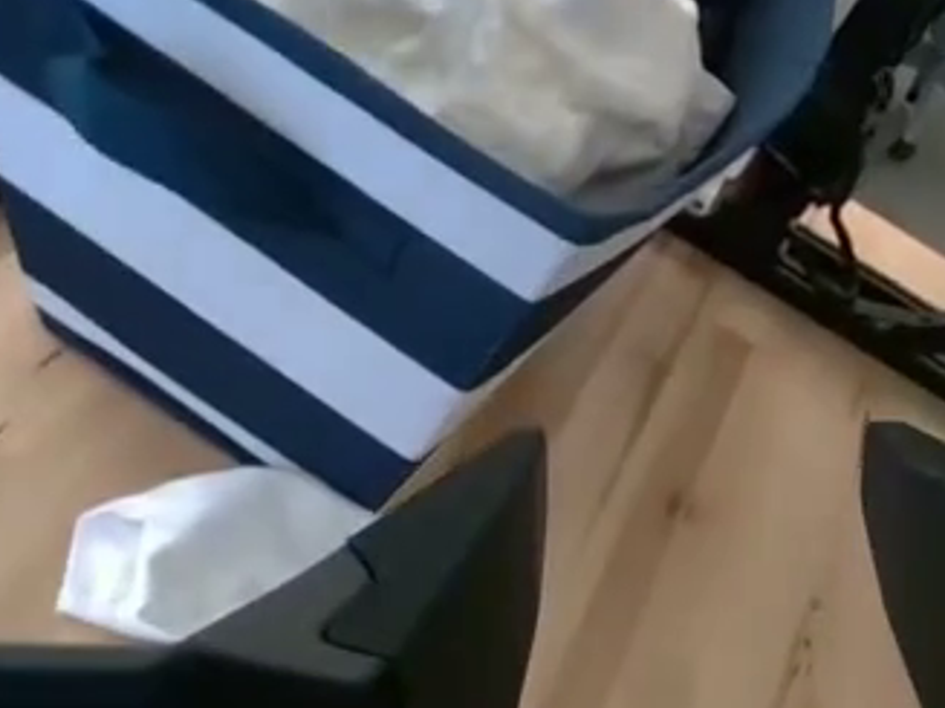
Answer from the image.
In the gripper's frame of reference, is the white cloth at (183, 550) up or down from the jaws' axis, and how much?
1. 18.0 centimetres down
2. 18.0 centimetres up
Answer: 1
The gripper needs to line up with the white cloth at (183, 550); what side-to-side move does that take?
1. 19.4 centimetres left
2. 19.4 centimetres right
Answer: 1
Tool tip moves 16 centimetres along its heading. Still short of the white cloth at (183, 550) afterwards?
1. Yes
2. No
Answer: 1
